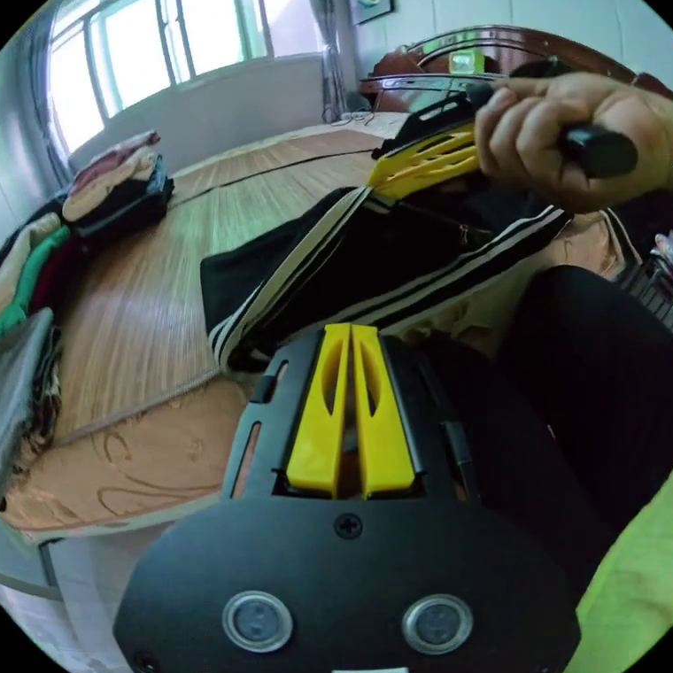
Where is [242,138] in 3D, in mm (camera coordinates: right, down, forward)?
(-911, -1834, 1802)

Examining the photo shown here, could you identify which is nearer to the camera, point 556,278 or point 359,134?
point 556,278

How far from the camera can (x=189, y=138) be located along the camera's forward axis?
5.236ft

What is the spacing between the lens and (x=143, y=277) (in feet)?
1.461

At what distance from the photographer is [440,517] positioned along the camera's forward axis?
0.150ft

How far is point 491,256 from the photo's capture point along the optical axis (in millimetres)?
294

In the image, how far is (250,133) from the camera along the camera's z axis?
179.8cm

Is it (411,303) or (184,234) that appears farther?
(184,234)

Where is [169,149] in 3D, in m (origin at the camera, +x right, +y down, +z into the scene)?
(-1.549, -1.678, 1.581)

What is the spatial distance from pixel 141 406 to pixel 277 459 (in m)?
0.294

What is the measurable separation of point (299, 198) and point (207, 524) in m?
0.628

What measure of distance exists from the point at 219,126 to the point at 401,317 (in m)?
2.583

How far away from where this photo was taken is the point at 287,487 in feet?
0.205

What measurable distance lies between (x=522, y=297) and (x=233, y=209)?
0.681 m

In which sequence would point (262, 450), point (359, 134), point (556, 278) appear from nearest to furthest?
point (262, 450)
point (556, 278)
point (359, 134)

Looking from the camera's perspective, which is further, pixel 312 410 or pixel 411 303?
pixel 411 303

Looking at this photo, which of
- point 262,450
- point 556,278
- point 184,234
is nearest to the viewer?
point 262,450

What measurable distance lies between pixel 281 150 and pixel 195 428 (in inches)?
50.41

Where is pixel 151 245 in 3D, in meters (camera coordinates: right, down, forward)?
(-0.507, -0.242, 0.548)

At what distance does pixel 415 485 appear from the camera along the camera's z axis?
6.2 cm

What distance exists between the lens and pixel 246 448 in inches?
2.74

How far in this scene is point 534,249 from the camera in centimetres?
30.3

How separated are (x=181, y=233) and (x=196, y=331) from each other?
414 mm
